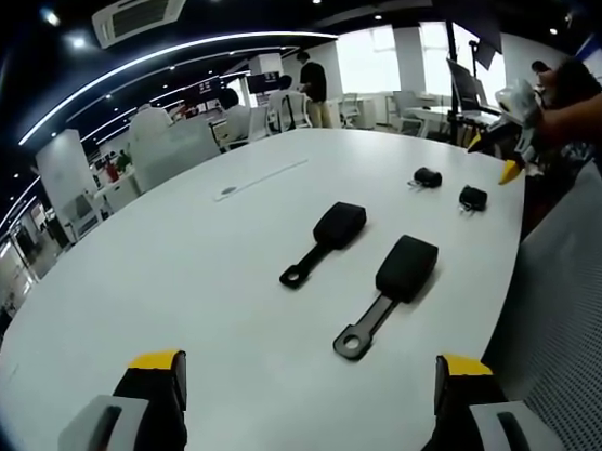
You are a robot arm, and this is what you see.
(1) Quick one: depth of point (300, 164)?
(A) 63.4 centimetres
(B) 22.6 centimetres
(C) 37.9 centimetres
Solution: A
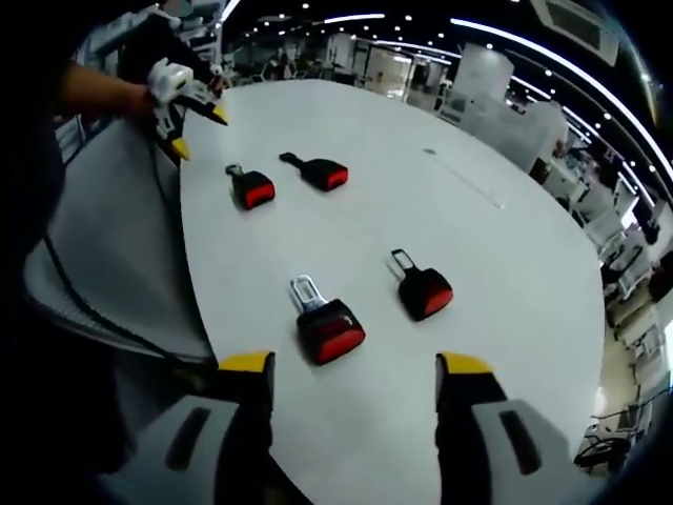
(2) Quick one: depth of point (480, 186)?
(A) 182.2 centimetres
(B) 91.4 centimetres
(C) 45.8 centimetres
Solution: C
